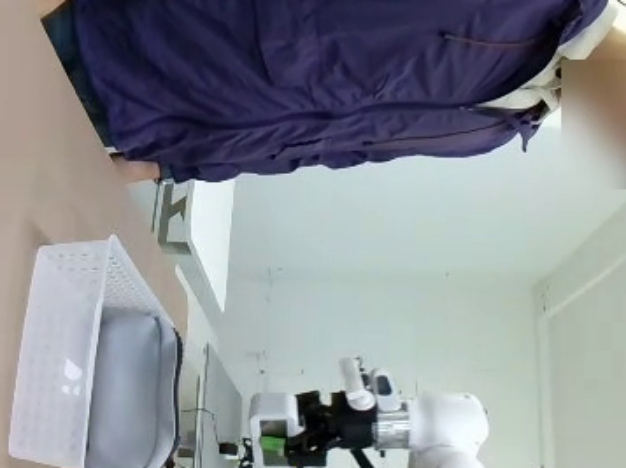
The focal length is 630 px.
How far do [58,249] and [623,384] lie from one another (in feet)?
9.786

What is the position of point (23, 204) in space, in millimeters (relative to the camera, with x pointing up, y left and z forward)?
(33, 260, 533)

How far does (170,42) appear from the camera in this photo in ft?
2.426

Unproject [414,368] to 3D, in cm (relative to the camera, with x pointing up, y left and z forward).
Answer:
(-80.9, -62.0, 373.3)

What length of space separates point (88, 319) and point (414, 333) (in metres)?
3.461

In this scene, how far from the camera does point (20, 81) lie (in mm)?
515

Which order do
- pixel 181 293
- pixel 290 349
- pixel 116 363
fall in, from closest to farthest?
pixel 116 363, pixel 181 293, pixel 290 349

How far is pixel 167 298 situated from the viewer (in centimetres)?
112.6

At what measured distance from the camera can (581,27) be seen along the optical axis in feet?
2.325

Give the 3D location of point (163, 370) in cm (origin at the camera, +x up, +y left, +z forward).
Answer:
(-15.1, 16.9, 68.6)

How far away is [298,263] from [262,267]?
0.238 meters

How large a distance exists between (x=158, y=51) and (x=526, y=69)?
45.5 cm

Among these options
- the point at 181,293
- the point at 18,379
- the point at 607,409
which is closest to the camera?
the point at 18,379

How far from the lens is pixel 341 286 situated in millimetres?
3973

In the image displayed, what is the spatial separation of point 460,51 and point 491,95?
80 mm

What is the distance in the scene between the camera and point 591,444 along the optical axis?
3017 millimetres

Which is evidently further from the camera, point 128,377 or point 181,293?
point 181,293

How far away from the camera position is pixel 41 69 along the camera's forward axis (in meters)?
0.562

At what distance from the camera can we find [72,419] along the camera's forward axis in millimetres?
485

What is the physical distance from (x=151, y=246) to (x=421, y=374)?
298.2cm

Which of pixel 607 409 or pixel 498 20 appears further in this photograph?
pixel 607 409

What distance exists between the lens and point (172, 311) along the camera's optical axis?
45.77 inches

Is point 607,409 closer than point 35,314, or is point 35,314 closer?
point 35,314
